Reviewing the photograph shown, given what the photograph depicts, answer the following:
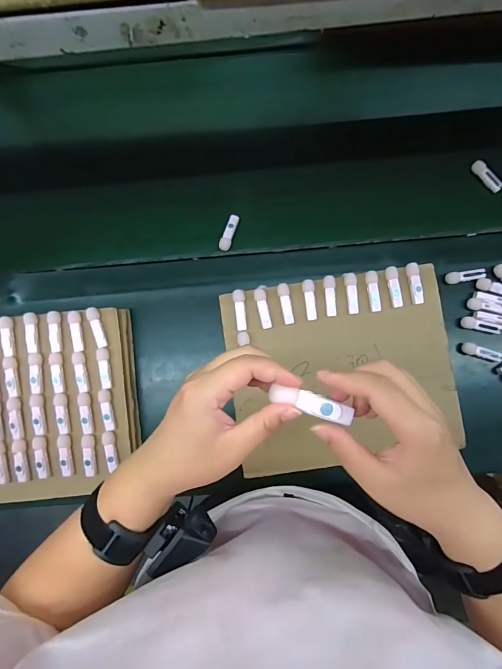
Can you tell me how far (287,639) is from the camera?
20.8 cm

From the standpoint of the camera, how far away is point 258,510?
366 mm

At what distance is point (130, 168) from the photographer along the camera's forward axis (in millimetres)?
814

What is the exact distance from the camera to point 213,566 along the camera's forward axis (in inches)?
10.44

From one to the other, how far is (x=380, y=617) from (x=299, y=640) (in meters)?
0.060

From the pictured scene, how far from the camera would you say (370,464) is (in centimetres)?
24.3

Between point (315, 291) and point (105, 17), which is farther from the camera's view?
point (315, 291)

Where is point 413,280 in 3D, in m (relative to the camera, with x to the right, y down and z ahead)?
(0.257, -0.085, 0.576)

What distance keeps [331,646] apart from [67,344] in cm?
54.7

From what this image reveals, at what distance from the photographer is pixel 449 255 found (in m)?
0.638

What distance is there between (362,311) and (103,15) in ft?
1.542

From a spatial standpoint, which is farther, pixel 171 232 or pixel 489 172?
pixel 171 232

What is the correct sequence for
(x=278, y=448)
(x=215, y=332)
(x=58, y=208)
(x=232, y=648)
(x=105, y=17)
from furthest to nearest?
(x=58, y=208), (x=215, y=332), (x=278, y=448), (x=105, y=17), (x=232, y=648)

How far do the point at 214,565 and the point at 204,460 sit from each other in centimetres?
8.5

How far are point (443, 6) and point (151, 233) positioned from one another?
706 millimetres

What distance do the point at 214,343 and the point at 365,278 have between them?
0.887 ft

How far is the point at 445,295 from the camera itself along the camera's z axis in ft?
2.043

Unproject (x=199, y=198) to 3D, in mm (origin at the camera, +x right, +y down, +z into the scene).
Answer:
(-115, -301, 824)

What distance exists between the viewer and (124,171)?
32.08 inches

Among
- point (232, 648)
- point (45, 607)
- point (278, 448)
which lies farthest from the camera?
point (278, 448)

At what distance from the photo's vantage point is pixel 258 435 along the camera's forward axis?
0.254 metres

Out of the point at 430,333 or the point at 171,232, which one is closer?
the point at 430,333

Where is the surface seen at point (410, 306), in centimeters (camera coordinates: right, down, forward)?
(25.4, -4.4, 58.0)
